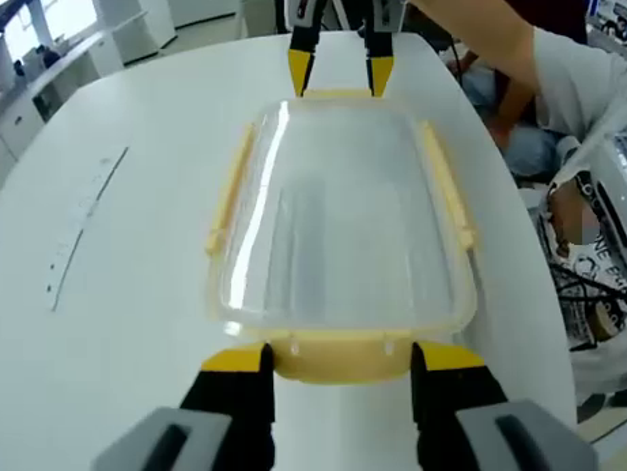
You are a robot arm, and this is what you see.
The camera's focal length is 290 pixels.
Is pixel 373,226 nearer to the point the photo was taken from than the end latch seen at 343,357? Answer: No.
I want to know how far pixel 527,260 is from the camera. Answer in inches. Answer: Approximately 8.8in.
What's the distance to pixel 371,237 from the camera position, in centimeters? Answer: Approximately 21.8cm.
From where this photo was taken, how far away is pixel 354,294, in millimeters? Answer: Approximately 195mm.
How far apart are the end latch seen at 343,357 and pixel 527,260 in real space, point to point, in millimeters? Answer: Approximately 224mm.
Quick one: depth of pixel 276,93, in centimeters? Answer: Approximately 42.1cm.
